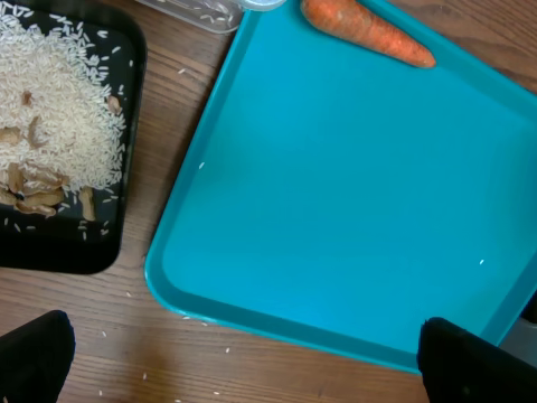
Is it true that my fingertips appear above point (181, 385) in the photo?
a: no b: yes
b
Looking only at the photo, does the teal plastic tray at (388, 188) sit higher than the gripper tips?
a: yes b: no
a
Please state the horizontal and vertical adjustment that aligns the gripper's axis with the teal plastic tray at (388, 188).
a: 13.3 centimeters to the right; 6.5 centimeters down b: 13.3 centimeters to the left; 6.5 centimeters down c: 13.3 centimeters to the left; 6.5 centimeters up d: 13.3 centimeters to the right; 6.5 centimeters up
a
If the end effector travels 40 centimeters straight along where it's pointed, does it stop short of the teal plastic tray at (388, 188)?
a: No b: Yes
a
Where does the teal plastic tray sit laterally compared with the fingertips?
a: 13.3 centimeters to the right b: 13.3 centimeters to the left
a
